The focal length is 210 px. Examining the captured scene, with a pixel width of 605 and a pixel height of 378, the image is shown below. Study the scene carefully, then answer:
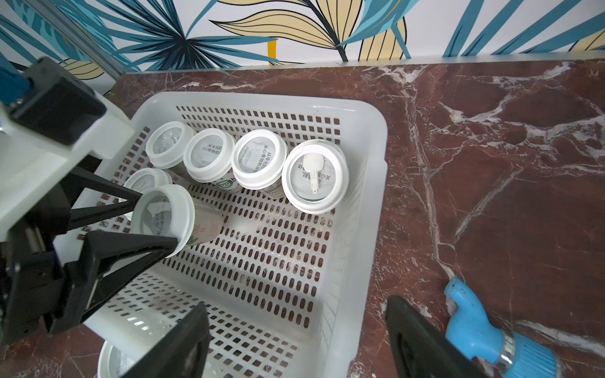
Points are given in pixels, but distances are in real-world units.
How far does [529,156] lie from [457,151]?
74 mm

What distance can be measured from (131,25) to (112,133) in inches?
21.08

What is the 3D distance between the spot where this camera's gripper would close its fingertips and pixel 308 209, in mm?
129

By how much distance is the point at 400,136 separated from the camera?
0.306 metres

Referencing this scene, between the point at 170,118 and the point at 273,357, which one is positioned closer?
the point at 273,357

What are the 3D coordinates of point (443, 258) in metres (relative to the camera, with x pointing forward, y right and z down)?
(0.238, 0.164, 0.076)

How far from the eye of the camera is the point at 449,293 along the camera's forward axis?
0.212m

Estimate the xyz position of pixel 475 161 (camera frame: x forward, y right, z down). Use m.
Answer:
(0.268, 0.225, -0.029)

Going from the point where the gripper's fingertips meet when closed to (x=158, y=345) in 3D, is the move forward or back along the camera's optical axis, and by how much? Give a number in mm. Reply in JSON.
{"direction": "back", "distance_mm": 29}

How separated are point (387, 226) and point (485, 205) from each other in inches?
4.35

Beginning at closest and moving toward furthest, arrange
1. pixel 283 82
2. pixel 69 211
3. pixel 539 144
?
pixel 69 211 → pixel 539 144 → pixel 283 82

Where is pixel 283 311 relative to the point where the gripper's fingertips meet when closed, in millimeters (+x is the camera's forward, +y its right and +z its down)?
(160, -17, 90)

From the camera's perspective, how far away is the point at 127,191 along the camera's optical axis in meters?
0.213

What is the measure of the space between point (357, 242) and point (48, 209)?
0.213 meters

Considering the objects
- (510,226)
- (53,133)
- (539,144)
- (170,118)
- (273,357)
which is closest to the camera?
(53,133)

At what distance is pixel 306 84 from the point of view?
0.396m

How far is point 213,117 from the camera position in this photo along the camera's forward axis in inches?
12.04

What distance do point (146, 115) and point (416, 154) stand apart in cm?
39.1

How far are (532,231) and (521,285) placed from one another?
0.056m

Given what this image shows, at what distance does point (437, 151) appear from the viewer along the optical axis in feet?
0.932

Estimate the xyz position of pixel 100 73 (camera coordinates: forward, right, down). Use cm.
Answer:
(60.3, -56.2, -29.7)

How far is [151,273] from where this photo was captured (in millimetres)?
309

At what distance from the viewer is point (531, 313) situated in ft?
0.664

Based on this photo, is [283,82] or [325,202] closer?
[325,202]

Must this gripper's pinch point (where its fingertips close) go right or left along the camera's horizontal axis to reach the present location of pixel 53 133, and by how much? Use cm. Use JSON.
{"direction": "left", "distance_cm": 13.4}

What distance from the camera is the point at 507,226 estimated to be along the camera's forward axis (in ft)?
0.766
